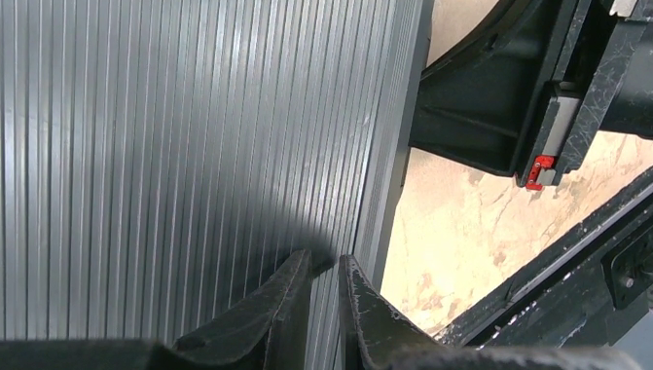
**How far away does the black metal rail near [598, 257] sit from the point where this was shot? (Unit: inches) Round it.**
15

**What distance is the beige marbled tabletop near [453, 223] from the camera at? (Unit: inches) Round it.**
12

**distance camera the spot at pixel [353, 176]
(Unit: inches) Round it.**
6

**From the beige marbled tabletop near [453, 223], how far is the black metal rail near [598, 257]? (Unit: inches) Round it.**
7

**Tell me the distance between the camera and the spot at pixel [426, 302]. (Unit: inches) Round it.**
12

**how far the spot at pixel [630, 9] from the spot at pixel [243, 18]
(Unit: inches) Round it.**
5

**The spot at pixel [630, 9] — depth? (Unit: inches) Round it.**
5

